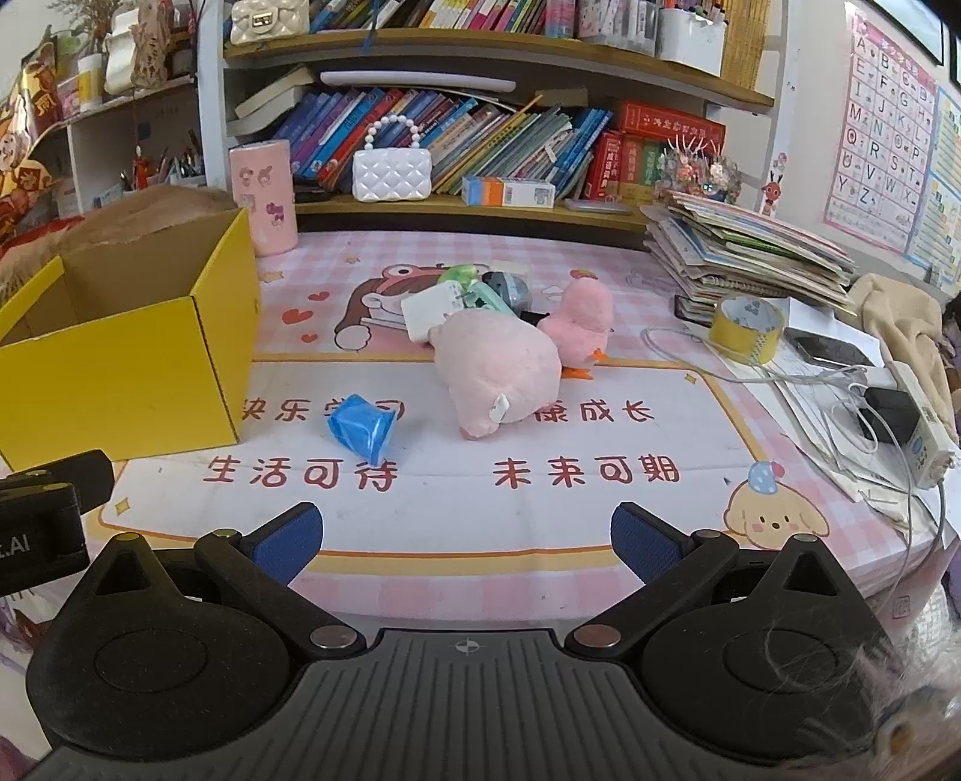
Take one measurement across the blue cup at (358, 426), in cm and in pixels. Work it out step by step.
True span ≈ 3.5 cm
Opposite edges: (349, 450), (369, 401)
Span in pixels = √((369 - 349)² + (450 - 401)²) = 53 px
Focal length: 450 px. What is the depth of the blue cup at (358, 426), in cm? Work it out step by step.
Distance = focal length · true span / span in pixels = 450 · 3.5 / 53 = 29.7 cm
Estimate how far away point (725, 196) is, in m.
0.65
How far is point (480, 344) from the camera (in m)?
0.29
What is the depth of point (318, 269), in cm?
53.5
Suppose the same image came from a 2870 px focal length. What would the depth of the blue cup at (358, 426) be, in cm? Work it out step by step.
Distance = focal length · true span / span in pixels = 2870 · 3.5 / 53 = 189.5 cm
